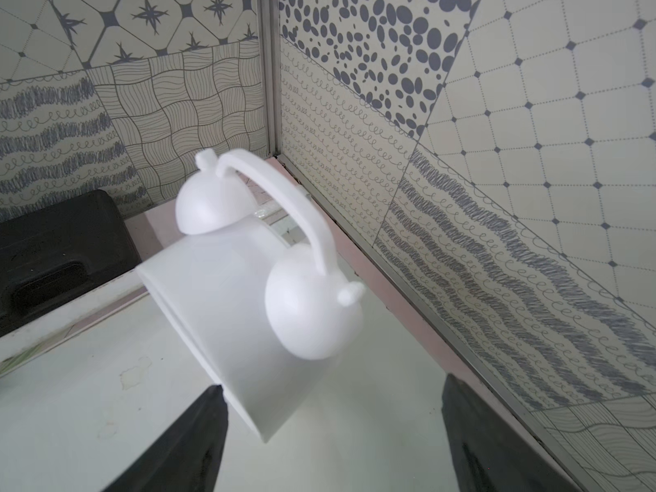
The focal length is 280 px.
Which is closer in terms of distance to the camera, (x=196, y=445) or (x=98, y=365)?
(x=196, y=445)

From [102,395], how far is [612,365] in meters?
0.529

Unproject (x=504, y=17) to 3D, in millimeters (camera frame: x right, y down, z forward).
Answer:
(184, -222, 279)

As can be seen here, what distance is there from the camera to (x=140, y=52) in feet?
1.506

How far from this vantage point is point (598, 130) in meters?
0.262

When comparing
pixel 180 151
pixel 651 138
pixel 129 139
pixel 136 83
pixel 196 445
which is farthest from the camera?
pixel 180 151

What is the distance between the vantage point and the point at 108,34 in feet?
1.381

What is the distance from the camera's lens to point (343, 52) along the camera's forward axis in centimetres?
45.8

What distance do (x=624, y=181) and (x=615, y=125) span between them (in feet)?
0.172

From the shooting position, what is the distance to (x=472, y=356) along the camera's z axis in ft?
1.775

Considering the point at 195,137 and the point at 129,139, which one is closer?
the point at 129,139

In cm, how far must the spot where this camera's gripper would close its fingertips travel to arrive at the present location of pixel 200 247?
6.7

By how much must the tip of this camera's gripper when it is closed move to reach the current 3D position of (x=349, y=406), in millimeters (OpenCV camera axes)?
(10, 35, 61)

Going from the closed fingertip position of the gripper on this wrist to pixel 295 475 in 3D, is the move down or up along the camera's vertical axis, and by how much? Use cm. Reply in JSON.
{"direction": "down", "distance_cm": 5.6}

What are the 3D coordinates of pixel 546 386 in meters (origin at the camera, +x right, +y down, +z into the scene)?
(0.355, 0.213, 0.445)

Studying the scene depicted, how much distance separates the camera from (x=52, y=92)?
1.388 ft

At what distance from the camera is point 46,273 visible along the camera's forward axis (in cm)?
44.5

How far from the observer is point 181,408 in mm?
145

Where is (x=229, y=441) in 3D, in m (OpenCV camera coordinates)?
(-0.049, 0.091, 0.141)

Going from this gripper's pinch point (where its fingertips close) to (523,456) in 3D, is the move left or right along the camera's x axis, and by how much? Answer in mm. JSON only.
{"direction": "right", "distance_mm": 42}

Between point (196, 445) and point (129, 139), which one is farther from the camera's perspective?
point (129, 139)

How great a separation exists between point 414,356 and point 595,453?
0.505 meters

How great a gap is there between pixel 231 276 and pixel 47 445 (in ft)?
0.429

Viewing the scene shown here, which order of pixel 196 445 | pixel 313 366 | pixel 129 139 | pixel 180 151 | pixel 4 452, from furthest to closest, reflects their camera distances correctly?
pixel 180 151 → pixel 129 139 → pixel 4 452 → pixel 313 366 → pixel 196 445

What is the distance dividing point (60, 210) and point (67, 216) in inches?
0.87

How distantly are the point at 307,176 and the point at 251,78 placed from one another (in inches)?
9.55

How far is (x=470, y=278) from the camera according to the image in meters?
0.463
